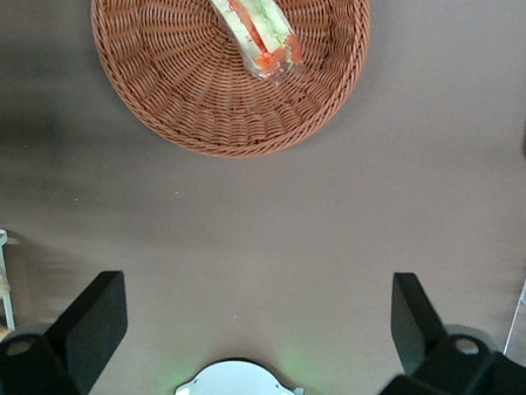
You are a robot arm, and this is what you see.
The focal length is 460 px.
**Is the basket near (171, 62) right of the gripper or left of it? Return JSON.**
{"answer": "left"}

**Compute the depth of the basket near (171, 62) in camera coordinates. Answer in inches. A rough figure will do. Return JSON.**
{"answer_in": 21}

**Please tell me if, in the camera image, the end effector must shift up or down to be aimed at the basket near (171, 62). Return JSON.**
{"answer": "up"}

